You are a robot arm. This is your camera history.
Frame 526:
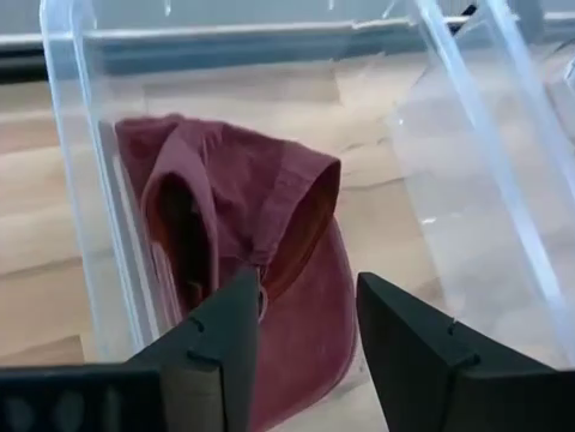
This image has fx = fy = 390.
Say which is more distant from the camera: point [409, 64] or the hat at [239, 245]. When point [409, 64] and the hat at [239, 245] are compared by camera distance, the farther is point [409, 64].
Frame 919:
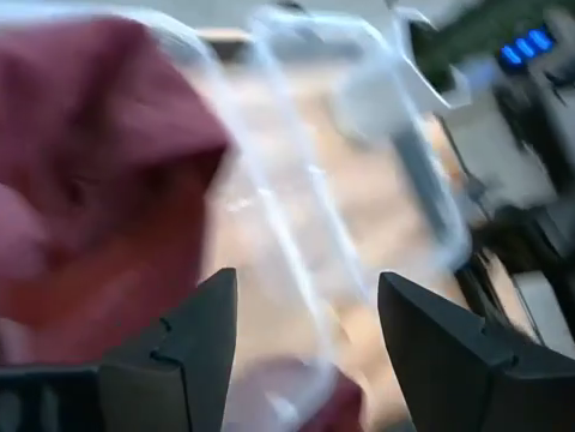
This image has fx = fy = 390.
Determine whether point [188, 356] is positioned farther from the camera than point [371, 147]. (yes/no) no
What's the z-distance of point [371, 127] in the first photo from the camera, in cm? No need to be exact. From where the picture was taken, point [371, 127] in the first photo is about 37cm away.
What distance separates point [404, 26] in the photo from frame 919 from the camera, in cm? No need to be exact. In camera coordinates, point [404, 26] in the photo from frame 919 has a depth of 48cm.
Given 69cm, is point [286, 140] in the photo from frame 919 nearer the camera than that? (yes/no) yes
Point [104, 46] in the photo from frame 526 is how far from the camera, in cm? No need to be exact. The depth of point [104, 46] in the photo from frame 526 is 31cm.
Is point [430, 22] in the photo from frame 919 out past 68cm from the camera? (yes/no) no
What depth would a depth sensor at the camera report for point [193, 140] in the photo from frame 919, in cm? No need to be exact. By my estimate, point [193, 140] in the photo from frame 919 is 22cm from the camera.
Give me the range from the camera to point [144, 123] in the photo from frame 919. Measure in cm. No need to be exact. Relative to the camera, point [144, 123] in the photo from frame 919 sits at a depth of 22cm.
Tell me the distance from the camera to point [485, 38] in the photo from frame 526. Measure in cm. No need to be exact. Point [485, 38] in the photo from frame 526 is at a depth of 23cm.
